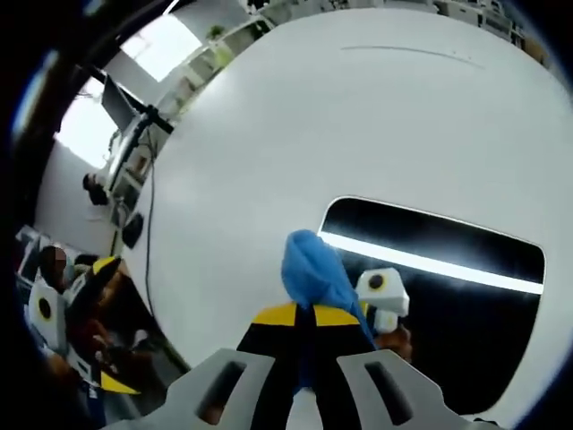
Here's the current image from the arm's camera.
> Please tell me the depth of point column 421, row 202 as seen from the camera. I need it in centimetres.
12.8cm
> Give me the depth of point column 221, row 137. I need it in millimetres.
277mm
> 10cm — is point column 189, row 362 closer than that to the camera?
nope
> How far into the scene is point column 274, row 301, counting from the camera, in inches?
6.0in
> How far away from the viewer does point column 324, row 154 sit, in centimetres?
18.0cm
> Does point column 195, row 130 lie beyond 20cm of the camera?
yep
